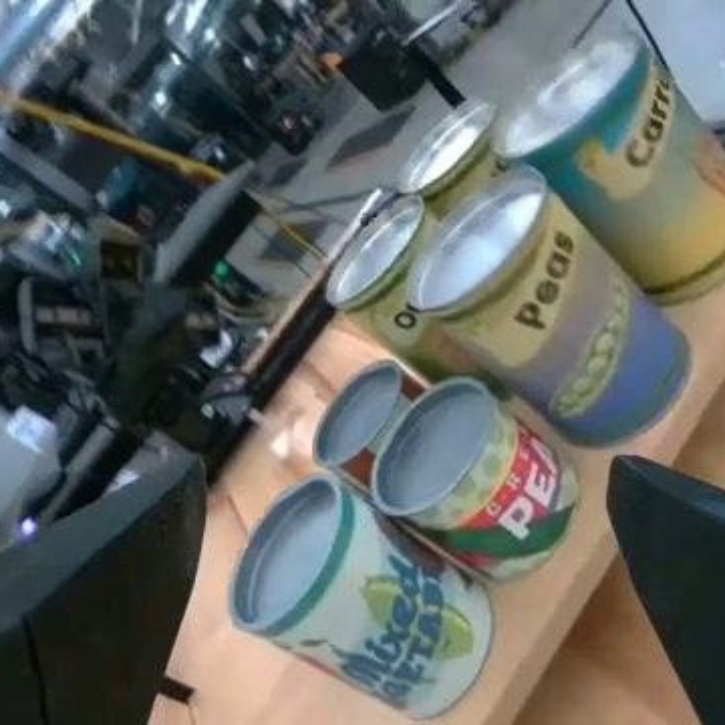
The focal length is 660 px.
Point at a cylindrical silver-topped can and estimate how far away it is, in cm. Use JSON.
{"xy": [518, 282], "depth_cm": 22.7}
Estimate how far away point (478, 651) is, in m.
0.252
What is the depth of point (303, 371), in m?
0.730
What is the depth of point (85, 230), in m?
0.593
